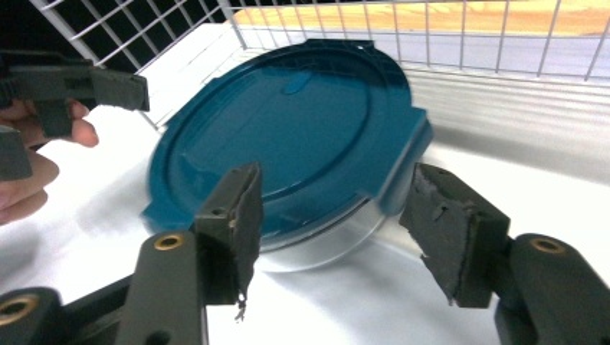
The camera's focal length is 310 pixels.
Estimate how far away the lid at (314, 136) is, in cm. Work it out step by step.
True size ≈ 13.8 cm
Edges: (149, 186), (412, 107)
Apparent size = √((412 − 149)² + (186 − 107)²) = 275 px
Depth = focal length × true size / apparent size = 310 × 13.8 / 275 = 15.6 cm
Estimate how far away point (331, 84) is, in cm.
17.2
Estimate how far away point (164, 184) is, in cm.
16.3
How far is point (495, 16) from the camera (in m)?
0.30
